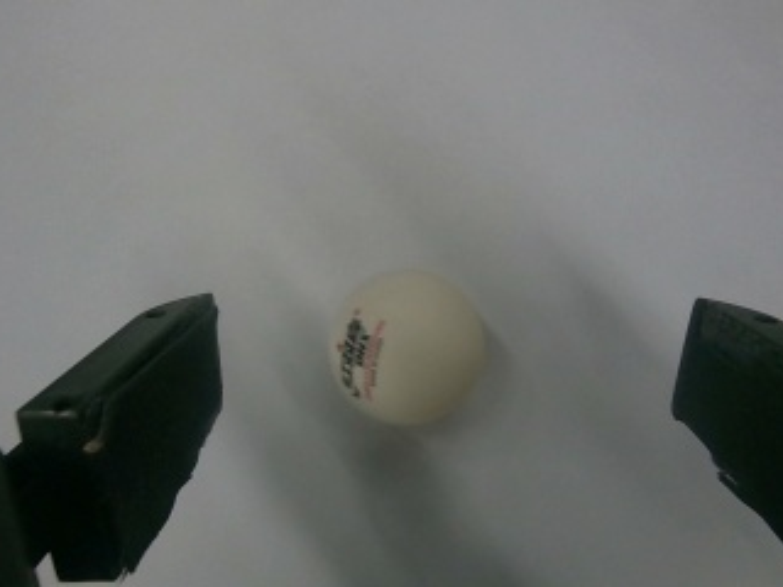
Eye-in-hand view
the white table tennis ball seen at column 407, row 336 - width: 0.037 m
